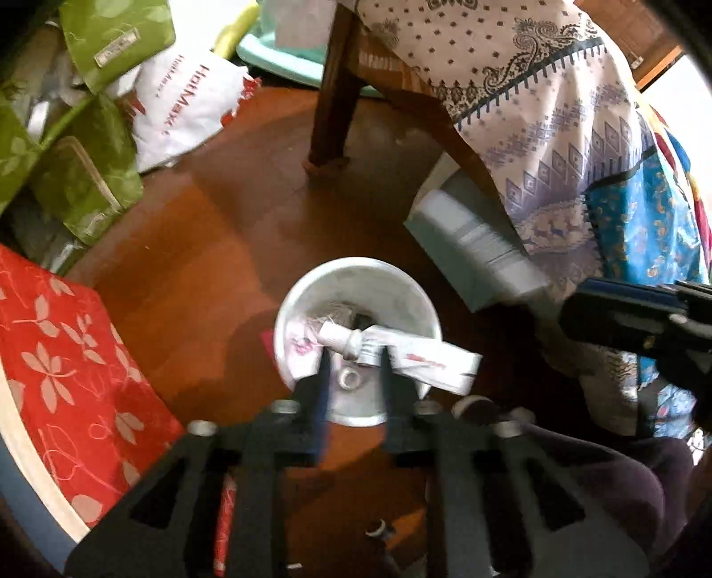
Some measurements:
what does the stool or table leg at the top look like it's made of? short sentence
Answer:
It looks like it's made of dark wood.
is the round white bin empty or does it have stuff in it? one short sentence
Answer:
It has some stuff in it.
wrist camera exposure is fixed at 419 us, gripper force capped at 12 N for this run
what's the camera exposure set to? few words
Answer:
419 us
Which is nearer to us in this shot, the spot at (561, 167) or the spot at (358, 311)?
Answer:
The spot at (561, 167)
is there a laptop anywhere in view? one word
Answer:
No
